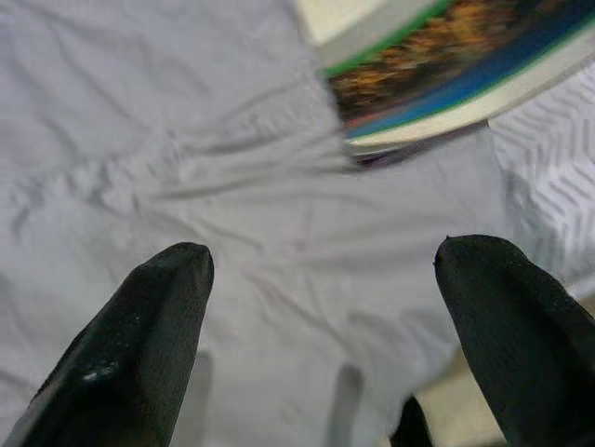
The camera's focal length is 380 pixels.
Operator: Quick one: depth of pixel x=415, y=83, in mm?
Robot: 275
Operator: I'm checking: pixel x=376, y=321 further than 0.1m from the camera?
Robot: yes
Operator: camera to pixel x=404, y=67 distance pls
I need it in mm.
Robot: 281
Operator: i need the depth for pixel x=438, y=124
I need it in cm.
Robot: 26.2
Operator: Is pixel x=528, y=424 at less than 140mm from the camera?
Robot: yes
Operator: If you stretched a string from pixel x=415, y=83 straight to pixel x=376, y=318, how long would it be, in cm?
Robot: 17.4
